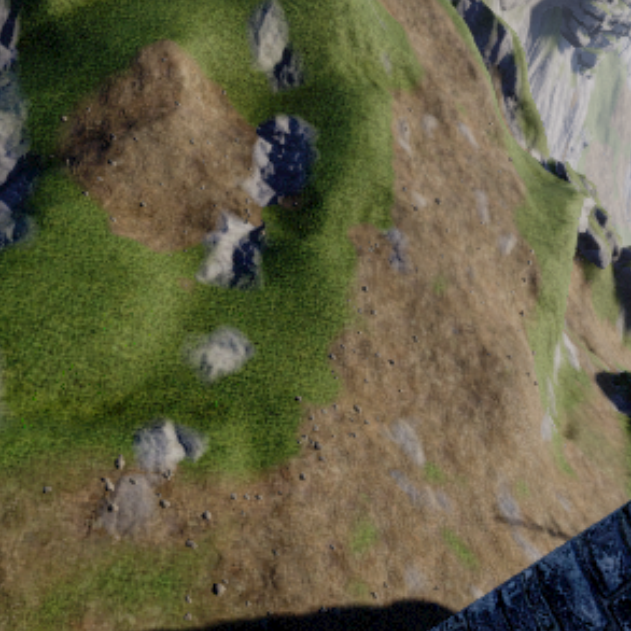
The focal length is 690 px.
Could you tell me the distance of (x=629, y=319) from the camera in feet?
199

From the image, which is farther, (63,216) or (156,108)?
(156,108)

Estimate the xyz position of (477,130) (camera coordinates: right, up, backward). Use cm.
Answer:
(936, 1059, -4238)

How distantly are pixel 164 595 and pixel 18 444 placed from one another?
20.4 feet

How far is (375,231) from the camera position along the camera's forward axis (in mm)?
32774

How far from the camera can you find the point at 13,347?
22.4 meters

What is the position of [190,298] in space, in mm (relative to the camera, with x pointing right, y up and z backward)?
(-4957, 568, -27135)

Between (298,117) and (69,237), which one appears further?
(298,117)

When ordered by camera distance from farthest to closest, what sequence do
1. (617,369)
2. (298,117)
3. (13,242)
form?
(617,369), (298,117), (13,242)

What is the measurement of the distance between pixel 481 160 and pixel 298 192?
1316 cm

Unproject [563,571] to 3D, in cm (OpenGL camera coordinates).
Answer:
(259, -271, -710)

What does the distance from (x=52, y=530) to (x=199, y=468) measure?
4923mm

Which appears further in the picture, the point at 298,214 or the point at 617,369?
the point at 617,369

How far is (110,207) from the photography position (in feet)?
93.0

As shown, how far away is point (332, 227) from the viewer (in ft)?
104

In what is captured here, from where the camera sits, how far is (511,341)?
3277cm

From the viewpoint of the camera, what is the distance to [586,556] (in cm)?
692

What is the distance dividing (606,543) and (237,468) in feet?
54.0

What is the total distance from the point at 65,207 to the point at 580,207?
1233 inches

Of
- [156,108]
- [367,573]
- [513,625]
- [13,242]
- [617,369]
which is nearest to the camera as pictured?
[513,625]

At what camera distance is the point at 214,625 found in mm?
17849

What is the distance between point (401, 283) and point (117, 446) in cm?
1575

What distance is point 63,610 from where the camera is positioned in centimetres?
1660
